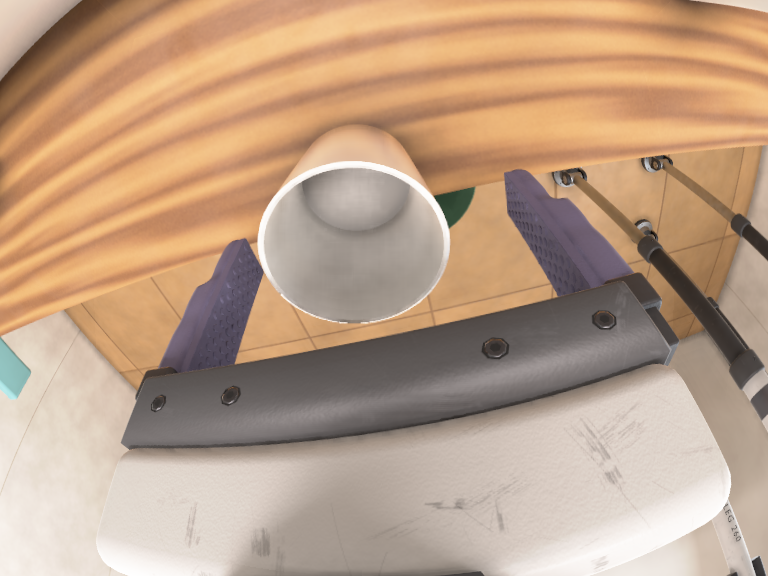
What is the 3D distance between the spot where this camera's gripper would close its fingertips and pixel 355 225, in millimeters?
38

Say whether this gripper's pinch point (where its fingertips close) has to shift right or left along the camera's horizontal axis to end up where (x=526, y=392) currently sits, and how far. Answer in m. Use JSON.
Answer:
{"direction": "right", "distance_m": 0.025}

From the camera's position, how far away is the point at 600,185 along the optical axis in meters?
0.978

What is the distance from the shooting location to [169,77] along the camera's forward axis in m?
0.136

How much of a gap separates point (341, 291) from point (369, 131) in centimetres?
6.9

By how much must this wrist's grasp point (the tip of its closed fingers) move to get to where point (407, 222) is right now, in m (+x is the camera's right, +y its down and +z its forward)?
(0.015, -0.004, 0.019)

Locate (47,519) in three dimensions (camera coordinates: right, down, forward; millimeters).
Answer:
(-1264, 870, 768)

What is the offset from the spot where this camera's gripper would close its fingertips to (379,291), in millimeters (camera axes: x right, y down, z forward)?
(2, 28, 3)

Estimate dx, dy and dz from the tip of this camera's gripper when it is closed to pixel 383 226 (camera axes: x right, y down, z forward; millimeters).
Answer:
(3, -4, 35)

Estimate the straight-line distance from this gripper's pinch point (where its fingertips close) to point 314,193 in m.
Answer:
0.043

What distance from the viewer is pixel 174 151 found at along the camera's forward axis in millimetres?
161

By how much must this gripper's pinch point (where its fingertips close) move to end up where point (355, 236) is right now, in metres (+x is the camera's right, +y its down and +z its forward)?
(-0.011, 0.001, 0.034)

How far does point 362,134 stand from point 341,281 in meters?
0.063

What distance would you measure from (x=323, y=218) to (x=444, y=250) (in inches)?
3.16

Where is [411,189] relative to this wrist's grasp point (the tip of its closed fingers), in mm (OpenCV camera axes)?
(17, -20, 21)

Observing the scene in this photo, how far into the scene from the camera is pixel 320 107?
0.509 feet

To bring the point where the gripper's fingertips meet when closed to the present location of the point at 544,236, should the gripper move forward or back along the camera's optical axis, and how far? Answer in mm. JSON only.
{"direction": "back", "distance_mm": 42}

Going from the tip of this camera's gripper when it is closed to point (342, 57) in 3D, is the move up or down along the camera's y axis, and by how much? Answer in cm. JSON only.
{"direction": "up", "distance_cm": 7.5}

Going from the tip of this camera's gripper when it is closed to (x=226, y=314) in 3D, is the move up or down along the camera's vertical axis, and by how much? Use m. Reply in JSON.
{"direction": "down", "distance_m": 0.036}

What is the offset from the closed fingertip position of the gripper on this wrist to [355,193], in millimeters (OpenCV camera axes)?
(-10, -19, 25)
